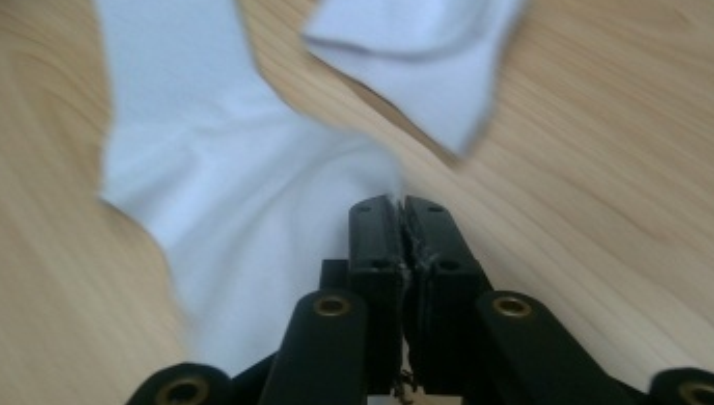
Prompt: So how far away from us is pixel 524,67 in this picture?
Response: 20.6 cm

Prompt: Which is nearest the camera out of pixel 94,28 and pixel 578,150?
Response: Pixel 578,150

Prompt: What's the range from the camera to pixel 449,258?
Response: 8.0 cm

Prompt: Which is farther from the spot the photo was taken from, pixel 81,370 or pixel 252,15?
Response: Pixel 252,15

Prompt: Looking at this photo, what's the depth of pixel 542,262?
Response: 16.9 cm

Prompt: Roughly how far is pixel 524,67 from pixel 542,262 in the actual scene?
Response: 9.2 cm

